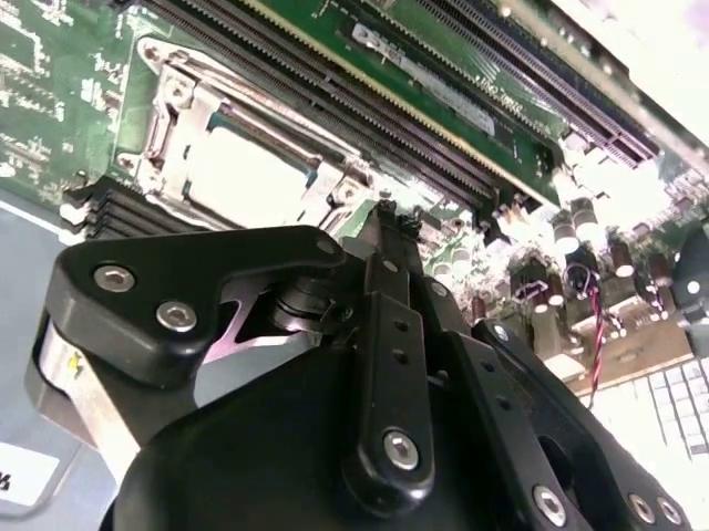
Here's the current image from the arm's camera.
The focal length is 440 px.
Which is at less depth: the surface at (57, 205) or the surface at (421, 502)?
surface at (421, 502)
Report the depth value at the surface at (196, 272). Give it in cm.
8.3
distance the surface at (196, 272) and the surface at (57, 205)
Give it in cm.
18.0
